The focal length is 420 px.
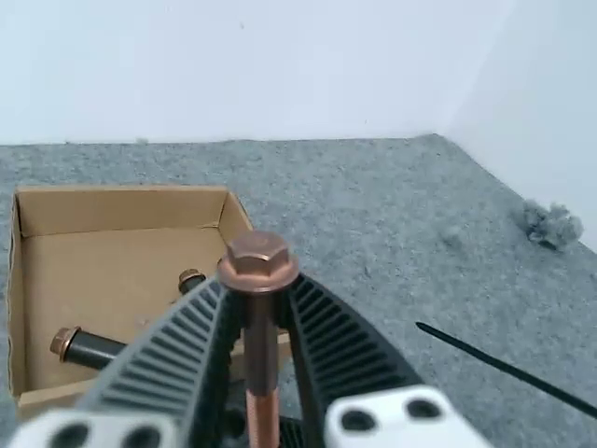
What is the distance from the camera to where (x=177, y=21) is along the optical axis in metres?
0.388

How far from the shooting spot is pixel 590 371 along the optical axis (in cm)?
38.8

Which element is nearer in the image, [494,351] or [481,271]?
[494,351]

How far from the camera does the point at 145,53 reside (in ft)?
1.286

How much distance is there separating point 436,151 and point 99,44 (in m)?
0.537

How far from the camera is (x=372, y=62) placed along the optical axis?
55.6 cm

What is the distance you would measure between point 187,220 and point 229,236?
0.122 feet

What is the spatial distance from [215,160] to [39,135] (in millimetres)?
169

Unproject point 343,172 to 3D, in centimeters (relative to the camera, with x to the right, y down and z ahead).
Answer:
(6.0, -7.0, 54.8)

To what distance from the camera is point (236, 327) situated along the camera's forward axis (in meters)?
0.109

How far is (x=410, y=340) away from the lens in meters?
0.346

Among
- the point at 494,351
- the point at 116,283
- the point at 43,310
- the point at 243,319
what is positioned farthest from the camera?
the point at 494,351

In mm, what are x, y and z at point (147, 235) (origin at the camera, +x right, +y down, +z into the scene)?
(-121, 8, 340)

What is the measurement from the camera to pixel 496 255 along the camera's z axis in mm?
502

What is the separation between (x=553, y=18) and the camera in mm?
580

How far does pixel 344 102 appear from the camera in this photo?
1.896 ft

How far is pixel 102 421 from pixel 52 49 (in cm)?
37.2

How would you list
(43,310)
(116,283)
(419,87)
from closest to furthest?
(43,310), (116,283), (419,87)

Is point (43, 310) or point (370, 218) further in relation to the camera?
point (370, 218)

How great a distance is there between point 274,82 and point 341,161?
0.466 feet

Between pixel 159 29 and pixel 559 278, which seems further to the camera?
pixel 559 278

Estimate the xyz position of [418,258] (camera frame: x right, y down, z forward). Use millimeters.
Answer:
(128, 34, 445)

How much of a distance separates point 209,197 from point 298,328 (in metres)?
0.269
